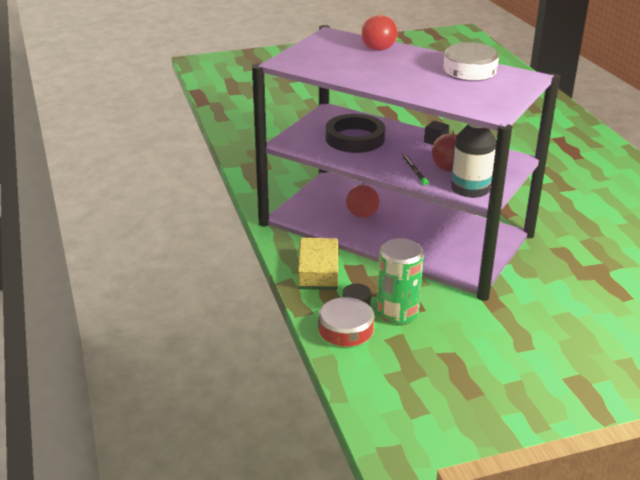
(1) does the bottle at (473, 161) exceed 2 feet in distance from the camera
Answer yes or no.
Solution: yes
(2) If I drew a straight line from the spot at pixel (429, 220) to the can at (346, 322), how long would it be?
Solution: Roughly 1.2 feet in a straight line.
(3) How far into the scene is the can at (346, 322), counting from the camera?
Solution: Maybe 4.3 feet.
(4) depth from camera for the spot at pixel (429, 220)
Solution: It's about 5.3 feet away.
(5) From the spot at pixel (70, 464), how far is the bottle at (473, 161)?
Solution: About 2.4 feet.
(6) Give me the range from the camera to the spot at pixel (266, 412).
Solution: It's about 7.9 feet away.
